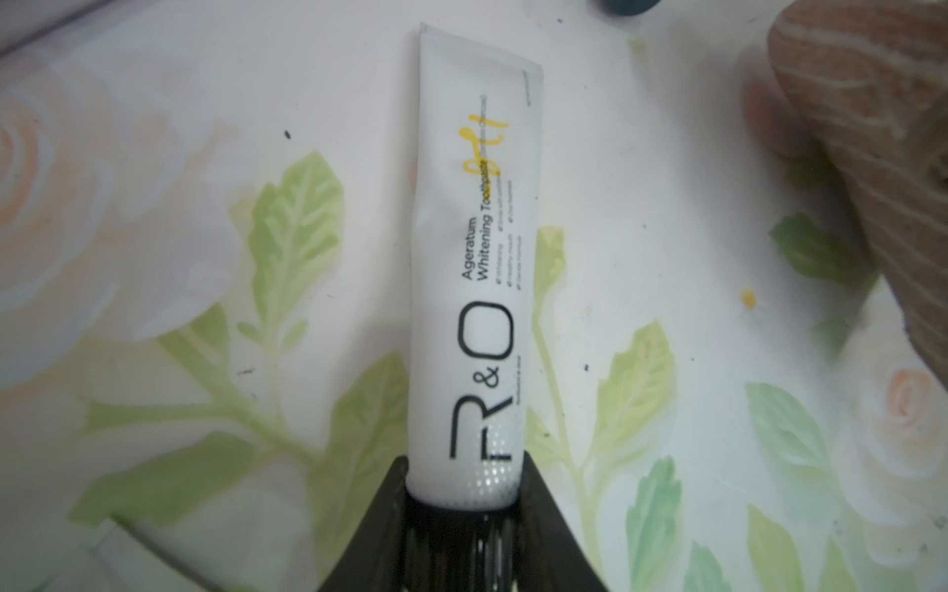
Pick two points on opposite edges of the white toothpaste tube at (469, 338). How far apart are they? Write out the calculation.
Physical size ≈ 14.0 cm
Opposite edges: (462, 510), (482, 44)
Apparent size = √((482 - 462)² + (510 - 44)²) = 466 px
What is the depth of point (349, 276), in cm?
10.8
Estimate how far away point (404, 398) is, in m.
0.11
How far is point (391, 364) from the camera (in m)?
0.11
